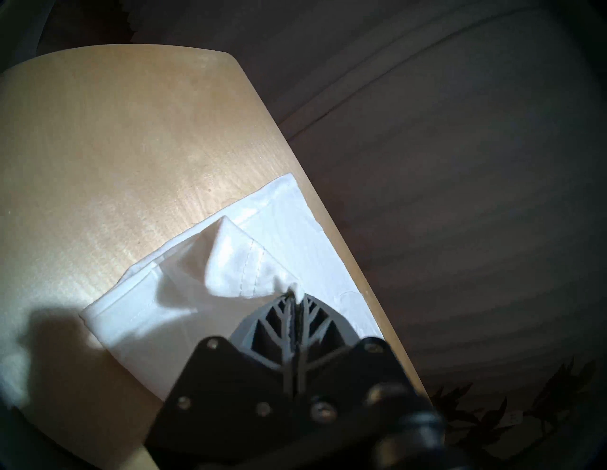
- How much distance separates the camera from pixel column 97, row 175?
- about 15.7 cm
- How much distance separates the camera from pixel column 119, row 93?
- about 18.6 cm
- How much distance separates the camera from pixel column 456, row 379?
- about 114.4 cm
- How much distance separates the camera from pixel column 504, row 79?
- about 54.1 cm
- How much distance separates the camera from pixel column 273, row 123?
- about 38.4 cm
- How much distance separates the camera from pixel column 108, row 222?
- about 15.7 cm
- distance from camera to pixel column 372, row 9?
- about 60.6 cm
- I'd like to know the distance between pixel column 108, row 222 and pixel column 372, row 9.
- about 92.4 cm
